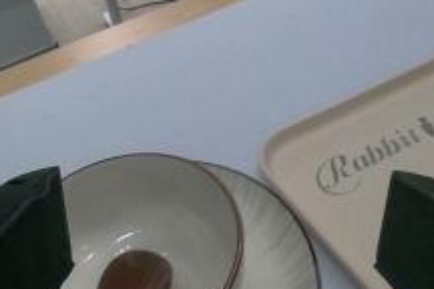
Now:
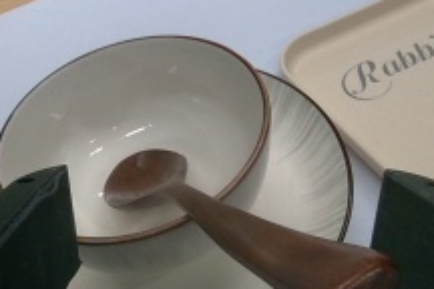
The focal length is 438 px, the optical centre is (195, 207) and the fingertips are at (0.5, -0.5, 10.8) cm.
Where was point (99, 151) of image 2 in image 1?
[91, 257]
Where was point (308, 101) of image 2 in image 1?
[282, 204]
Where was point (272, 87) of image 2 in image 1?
[248, 194]
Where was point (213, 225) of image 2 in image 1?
out of view
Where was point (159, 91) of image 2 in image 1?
[147, 200]
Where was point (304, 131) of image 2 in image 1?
[279, 232]
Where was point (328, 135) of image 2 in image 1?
[301, 239]
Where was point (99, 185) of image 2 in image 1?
out of view
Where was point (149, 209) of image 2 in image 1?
out of view
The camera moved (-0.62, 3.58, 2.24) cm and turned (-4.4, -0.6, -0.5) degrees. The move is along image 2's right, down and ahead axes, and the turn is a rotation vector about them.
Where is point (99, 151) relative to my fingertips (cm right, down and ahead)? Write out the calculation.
In image 1: (91, 257)
Lens distortion: small
Without the rotation = (91, 257) rotated by (4.4, 0.6, 0.5) degrees = (96, 222)
Shift in y = 222 - 151 = 71 px
Pixels from centre = 222 - 207 = 15 px
Depth = (focal length * move down - pixels from centre * move ahead) / shift = (438 * 3.58 - 15 * 2.24) / 71 = (1568.04 - 33.6) / 71 = 1534.44 / 71 = 21.6 cm
Right of the camera = (x - centre x) * depth / focal length = (99 - 195) * 21.6 / 438 = -4.7 cm
Down from the camera = (y - centre y) * depth / focal length = (151 - 207) * 21.6 / 438 = -2.8 cm
Offset = (right, down, depth) - fingertips = (-4.7, -2.8, 21.6) - (0.5, -0.5, 10.8) = (-5.2, -2.3, 10.8) cm
Between the fingers? no
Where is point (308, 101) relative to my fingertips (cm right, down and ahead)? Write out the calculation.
In image 1: (282, 204)
Lens distortion: small
Without the rotation = (282, 204) rotated by (4.4, 0.6, 0.5) degrees = (287, 171)
Shift in y = 171 - 101 = 70 px
Pixels from centre = 171 - 207 = -36 px
Depth = (focal length * move down - pixels from centre * move ahead) / shift = (438 * 3.58 - (-36) * 2.24) / 70 = (1568.04 - (-80.64)) / 70 = 1648.68 / 70 = 23.6 cm
Right of the camera = (x - centre x) * depth / focal length = (308 - 195) * 23.6 / 438 = 6.1 cm
Down from the camera = (y - centre y) * depth / focal length = (101 - 207) * 23.6 / 438 = -5.7 cm
Offset = (right, down, depth) - fingertips = (6.1, -5.7, 23.6) - (0.5, -0.5, 10.8) = (5.6, -5.2, 12.8) cm
Between the fingers? no
